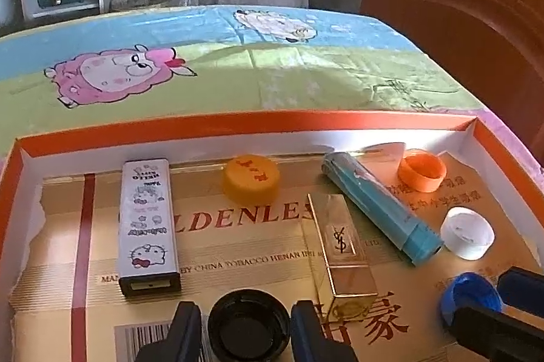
**Question:** What would you say the width of the yellow cap @ (250, 179) is (centimetres)? Roughly is fine. Number only.
**Answer:** 3

**Question:** From where the camera stands, is the orange cap @ (422, 171) or the gold box closer?
**Answer:** gold box

**Question:** Say the depth of the cartoon sheep cloth @ (108, 75). Report lengths in centimetres. Roughly is fine. Number only.
**Answer:** 28

**Question:** From the camera, how far is the yellow cap @ (250, 179) (centimetres)? Roughly is fine. Number only.
**Answer:** 19

